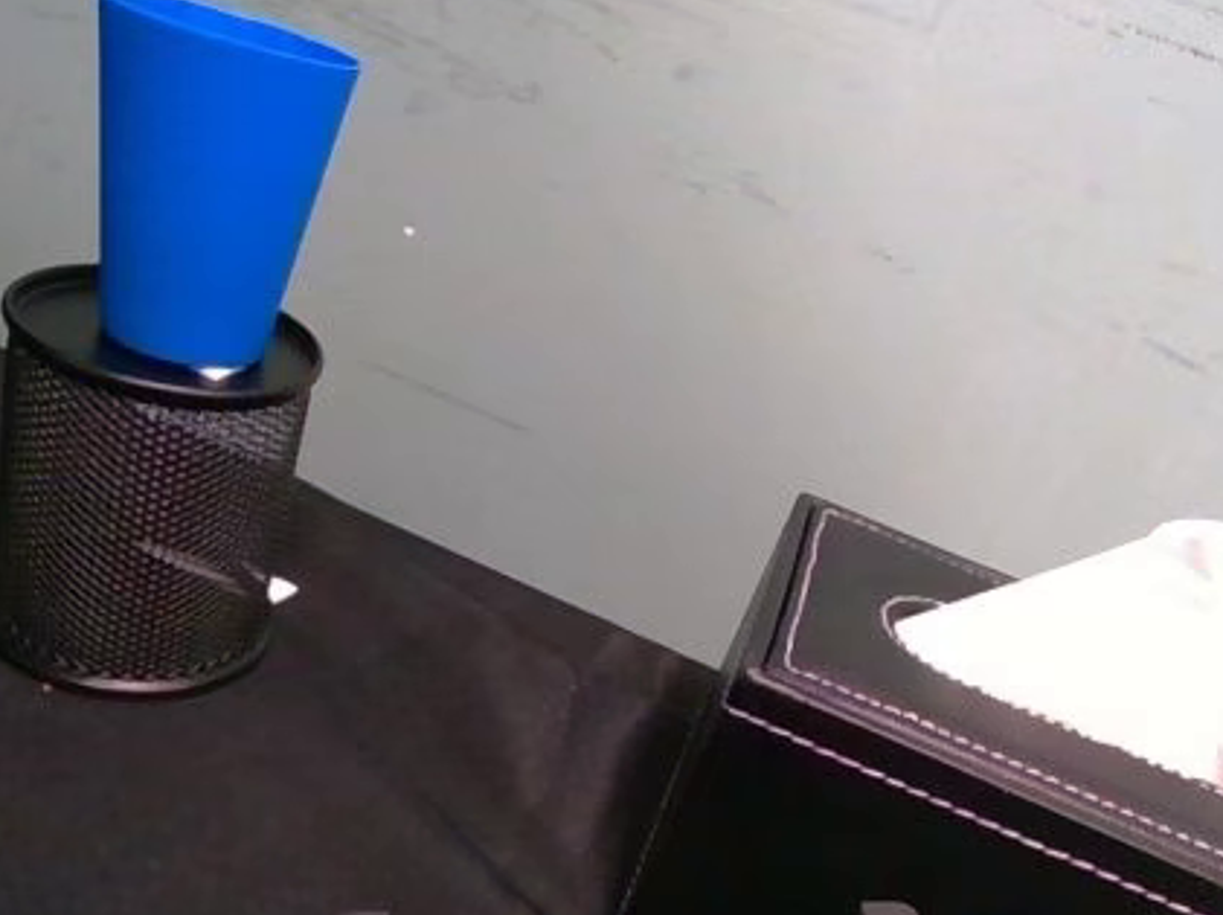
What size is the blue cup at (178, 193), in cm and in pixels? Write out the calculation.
True span ~ 9.1 cm
Opposite edges: (130, 347), (234, 15)
Apparent span = sqrt((234 - 130)**2 + (347 - 15)**2) = 348 px
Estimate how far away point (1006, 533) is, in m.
0.64
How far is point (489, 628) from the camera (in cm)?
41.5
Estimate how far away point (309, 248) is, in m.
0.72
